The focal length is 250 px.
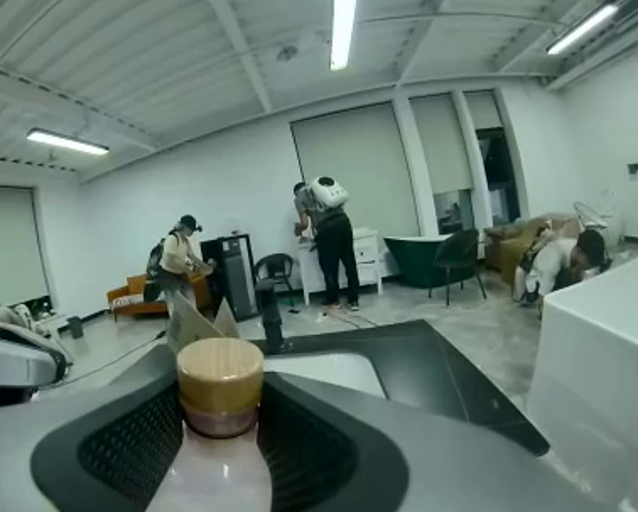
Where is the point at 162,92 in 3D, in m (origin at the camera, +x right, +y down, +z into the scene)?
(-1.619, -1.893, 2.189)

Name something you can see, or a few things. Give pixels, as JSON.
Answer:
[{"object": "bottle", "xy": [208, 492]}]

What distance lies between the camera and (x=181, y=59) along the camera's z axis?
5.958ft

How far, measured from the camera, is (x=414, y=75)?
3261 mm

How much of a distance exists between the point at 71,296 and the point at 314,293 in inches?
158.91

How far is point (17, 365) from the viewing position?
3.15 inches

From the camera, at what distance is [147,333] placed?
2.674 m

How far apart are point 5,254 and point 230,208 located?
3580mm

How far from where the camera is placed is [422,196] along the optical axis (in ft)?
12.104

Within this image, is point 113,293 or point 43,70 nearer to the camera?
point 43,70

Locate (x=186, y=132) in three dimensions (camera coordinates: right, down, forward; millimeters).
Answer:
(-1865, -1883, 3209)

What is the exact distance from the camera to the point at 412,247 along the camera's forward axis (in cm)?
311.6

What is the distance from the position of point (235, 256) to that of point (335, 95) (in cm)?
254.2

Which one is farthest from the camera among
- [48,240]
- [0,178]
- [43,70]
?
[48,240]

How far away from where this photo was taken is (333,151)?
366.0cm

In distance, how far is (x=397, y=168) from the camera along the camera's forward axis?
3764 mm

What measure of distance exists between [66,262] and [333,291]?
14.037 ft
